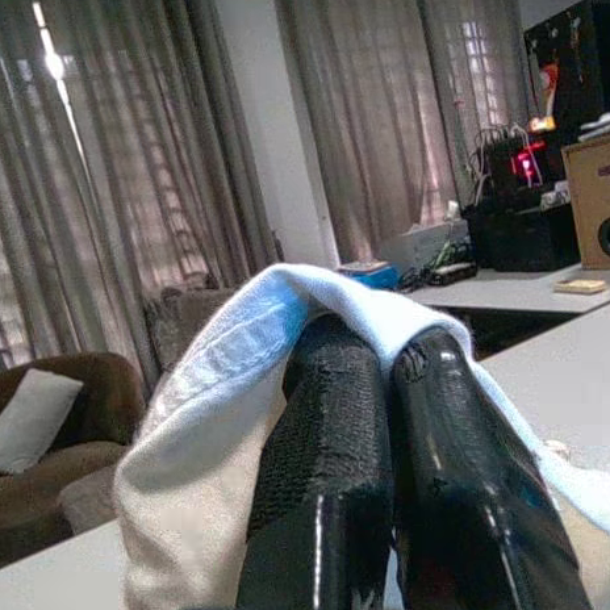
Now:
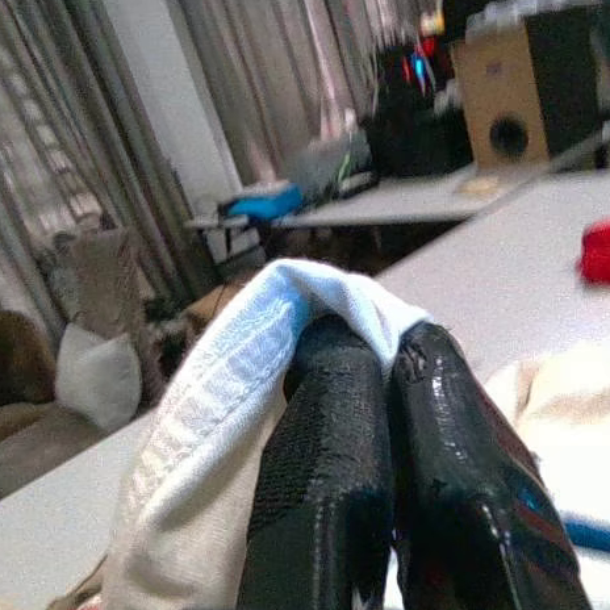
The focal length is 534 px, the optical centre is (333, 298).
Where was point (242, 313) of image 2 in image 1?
moved
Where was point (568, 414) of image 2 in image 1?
out of view
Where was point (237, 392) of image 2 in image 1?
moved
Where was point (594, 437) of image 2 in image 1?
out of view
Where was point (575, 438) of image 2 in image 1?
out of view
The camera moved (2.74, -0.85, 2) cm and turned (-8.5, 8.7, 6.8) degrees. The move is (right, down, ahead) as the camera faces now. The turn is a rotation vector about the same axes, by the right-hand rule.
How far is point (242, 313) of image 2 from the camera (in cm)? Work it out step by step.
In image 1: it moved, so can't triangulate
Estimated depth ≈ 9.0 cm
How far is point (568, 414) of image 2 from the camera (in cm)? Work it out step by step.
In image 1: out of view, so can't triangulate
Estimated depth ≈ 43.5 cm
